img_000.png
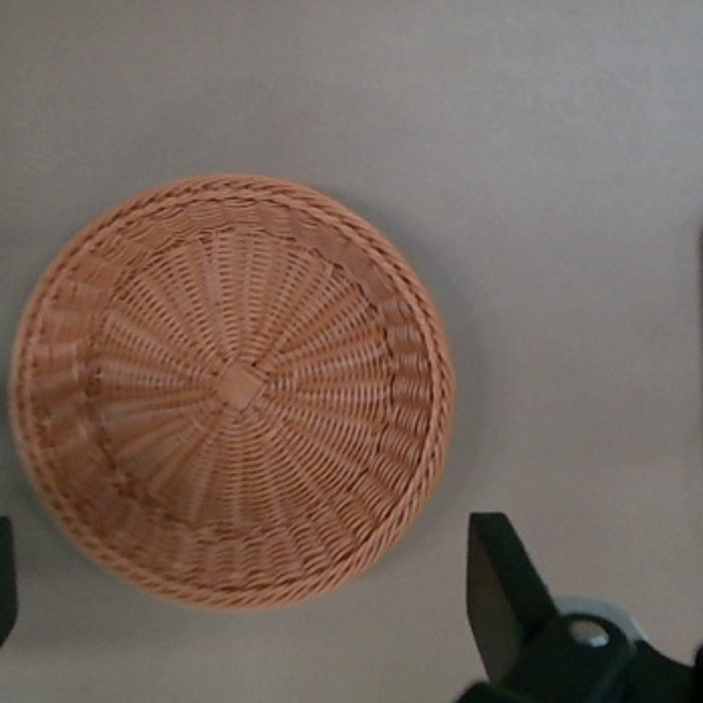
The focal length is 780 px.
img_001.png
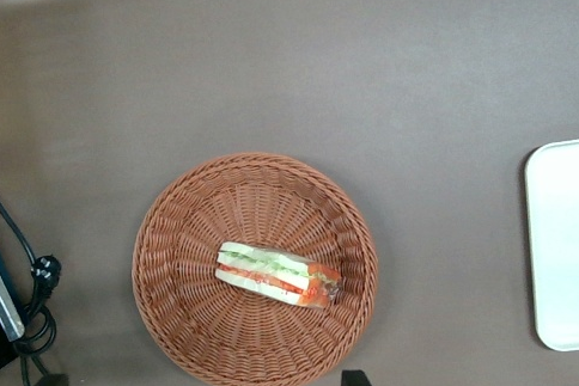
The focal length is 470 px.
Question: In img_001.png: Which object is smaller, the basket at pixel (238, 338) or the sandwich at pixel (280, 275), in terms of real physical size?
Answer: The sandwich.

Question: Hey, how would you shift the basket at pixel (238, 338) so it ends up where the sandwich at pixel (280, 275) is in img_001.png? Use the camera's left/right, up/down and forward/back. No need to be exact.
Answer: 5 centimetres to the right, then 9 centimetres up, then 11 centimetres back.

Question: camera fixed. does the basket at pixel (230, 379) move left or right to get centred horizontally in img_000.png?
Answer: Right.

